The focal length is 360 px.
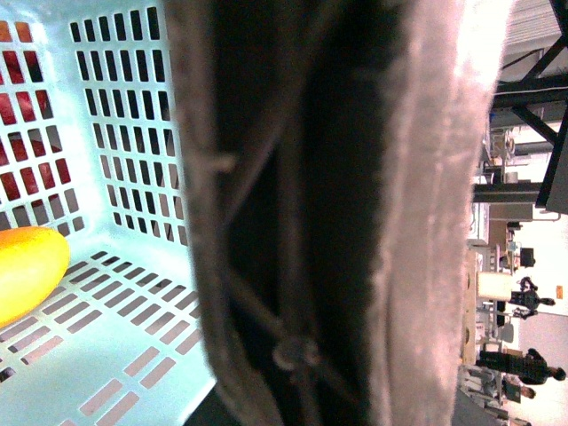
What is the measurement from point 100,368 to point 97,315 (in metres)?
0.053

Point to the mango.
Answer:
[27,271]

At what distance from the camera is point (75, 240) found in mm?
321

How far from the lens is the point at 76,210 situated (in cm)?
31.8

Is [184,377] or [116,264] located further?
[116,264]

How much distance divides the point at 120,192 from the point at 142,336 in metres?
0.141

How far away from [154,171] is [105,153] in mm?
55

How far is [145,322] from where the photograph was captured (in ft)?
0.876

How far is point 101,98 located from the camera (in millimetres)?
289

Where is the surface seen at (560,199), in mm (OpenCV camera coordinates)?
(634, -43, 802)

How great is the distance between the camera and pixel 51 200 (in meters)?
0.298

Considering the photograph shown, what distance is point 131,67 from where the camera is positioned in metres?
0.262

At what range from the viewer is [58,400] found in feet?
0.680

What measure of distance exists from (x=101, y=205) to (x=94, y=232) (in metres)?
0.027

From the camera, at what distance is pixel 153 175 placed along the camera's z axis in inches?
11.71

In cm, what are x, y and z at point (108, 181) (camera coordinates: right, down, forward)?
(-16.1, -3.4, 32.6)
